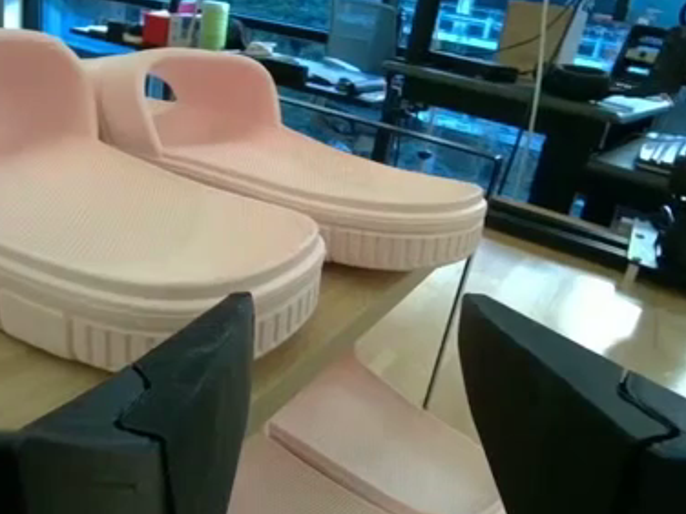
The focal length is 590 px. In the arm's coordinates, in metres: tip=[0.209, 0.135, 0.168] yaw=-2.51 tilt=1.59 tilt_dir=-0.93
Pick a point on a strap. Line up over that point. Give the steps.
Strap: pixel (219, 82)
Spot straight below the gripper: (313, 493)
Error right in the image ≈ -0.055 m
Error up in the image ≈ 0.203 m
Image right, in the arm's axes = (cos(yaw), sin(yaw)) = (cos(-2.51), sin(-2.51)) = (-0.807, -0.590)
Image up, in the arm's axes = (-sin(yaw), cos(yaw)) = (0.590, -0.807)
Move = error right × image right + error up × image up = -0.055 × (-0.807, -0.590) + 0.203 × (0.590, -0.807) = (0.164, -0.131) m
Target = tip + move = (0.209, 0.135) + (0.164, -0.131) = (0.373, 0.004) m
Length of the move = √(0.164² + (-0.131)²) = 0.210 m
Lined up before the move (within 0.02 m)? 0.210 ≥ 0.02, so no
